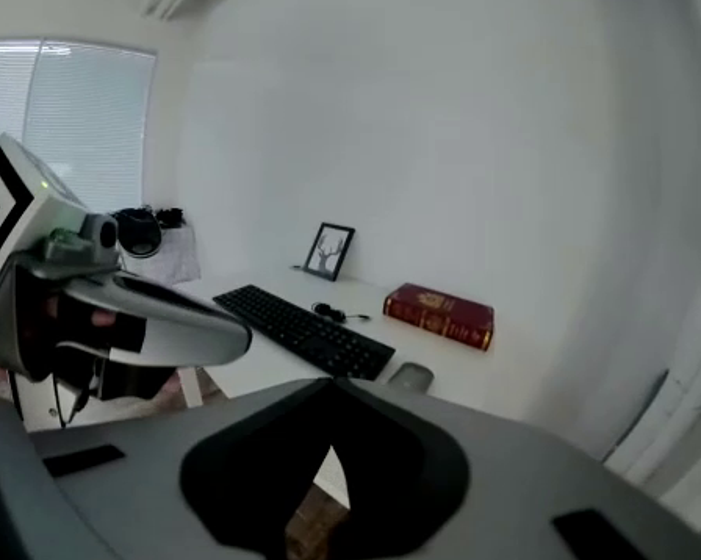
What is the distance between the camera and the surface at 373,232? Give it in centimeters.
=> 79.8
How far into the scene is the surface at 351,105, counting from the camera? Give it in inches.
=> 28.7
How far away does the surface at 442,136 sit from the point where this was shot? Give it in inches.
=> 23.7
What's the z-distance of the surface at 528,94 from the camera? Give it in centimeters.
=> 44.2
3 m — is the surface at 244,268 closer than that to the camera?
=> Yes.
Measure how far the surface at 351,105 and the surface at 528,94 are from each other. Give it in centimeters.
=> 57.3
